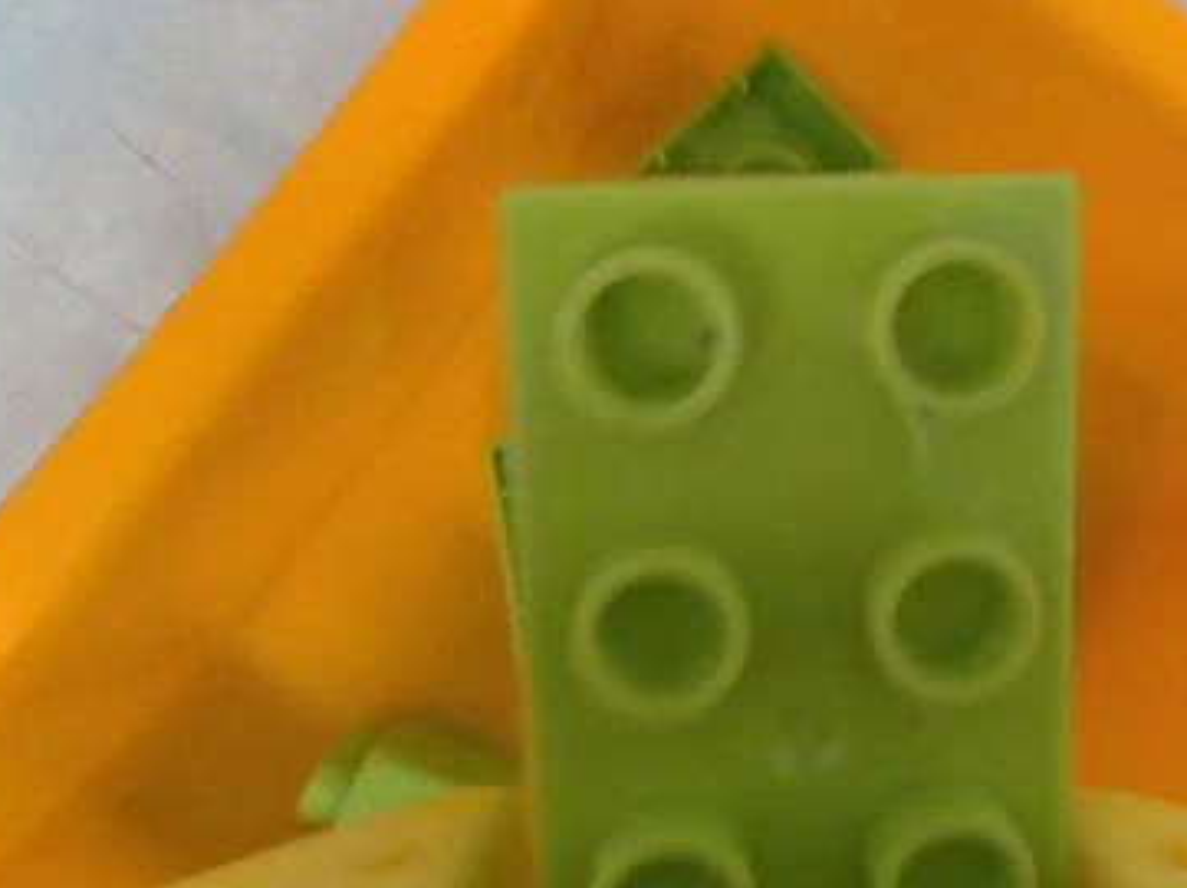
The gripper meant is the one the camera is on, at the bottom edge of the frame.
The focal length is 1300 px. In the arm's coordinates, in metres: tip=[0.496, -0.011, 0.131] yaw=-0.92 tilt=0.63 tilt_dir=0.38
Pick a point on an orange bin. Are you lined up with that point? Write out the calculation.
Orange bin: at (238, 531)
Where the gripper would land if it went straight down: (788, 858)
Offset right in the picture ≈ -0.053 m
Offset up in the picture ≈ 0.025 m
Picture right, in the arm's axes = (cos(yaw), sin(yaw)) = (cos(-0.92), sin(-0.92)) = (0.606, -0.796)
Picture up, in the arm's axes = (-sin(yaw), cos(yaw)) = (0.796, 0.606)
Move = offset right × picture right + offset up × picture up = -0.053 × (0.606, -0.796) + 0.025 × (0.796, 0.606) = (-0.012, 0.057) m
New position = tip + move = (0.496, -0.011) + (-0.012, 0.057) = (0.484, 0.046) m
Length of the move = √((-0.012)² + 0.057²) = 0.058 m
Lined up (within 0.02 m)? 0.058 ≥ 0.02, so no
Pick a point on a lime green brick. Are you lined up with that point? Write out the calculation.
Lime green brick: at (797, 662)
Where the gripper would land if it went straight down: (788, 858)
Offset right in the picture ≈ -0.004 m
Offset up in the picture ≈ 0.016 m
Picture right, in the arm's axes = (cos(yaw), sin(yaw)) = (cos(-0.92), sin(-0.92)) = (0.606, -0.796)
Picture up, in the arm's axes = (-sin(yaw), cos(yaw)) = (0.796, 0.606)
Move = offset right × picture right + offset up × picture up = -0.004 × (0.606, -0.796) + 0.016 × (0.796, 0.606) = (0.010, 0.013) m
New position = tip + move = (0.496, -0.011) + (0.010, 0.013) = (0.506, 0.002) m
Length of the move = √(0.010² + 0.013²) = 0.016 m
Lined up (within 0.02 m)? 0.016 < 0.02, so yes
